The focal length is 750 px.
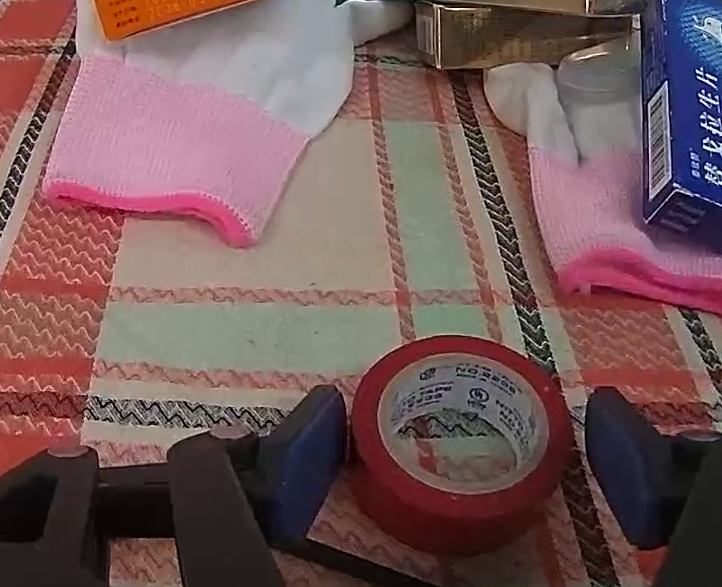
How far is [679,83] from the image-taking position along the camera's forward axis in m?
0.205

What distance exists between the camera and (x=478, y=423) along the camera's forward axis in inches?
6.44

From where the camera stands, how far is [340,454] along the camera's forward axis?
14.6 cm

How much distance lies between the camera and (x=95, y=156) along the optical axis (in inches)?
8.28

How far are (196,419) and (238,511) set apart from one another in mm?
85

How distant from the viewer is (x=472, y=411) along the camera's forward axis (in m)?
0.163

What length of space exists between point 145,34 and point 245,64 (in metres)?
0.036

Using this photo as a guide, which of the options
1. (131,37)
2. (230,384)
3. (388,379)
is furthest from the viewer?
(131,37)

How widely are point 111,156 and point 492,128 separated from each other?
0.427 ft

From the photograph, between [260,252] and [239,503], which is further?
[260,252]

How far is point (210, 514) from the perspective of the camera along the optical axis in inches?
3.37

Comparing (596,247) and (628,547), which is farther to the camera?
(596,247)

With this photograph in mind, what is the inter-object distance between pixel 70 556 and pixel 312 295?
0.414 feet

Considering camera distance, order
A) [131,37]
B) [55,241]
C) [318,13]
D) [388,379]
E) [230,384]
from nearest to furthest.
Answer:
[388,379] → [230,384] → [55,241] → [131,37] → [318,13]

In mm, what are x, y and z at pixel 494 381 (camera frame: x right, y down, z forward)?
(28, 19, 155)

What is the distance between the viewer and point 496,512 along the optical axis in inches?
5.21

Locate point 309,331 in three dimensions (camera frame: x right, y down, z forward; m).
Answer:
(-0.013, 0.010, 0.189)

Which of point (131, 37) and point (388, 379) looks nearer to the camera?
point (388, 379)

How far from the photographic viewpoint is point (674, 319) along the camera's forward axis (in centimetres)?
20.0

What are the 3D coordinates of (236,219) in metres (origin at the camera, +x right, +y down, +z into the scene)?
(-0.035, -0.020, 0.205)

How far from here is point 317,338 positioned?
0.188 meters

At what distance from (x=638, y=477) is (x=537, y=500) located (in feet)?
0.105

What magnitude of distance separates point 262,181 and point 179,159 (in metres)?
0.026
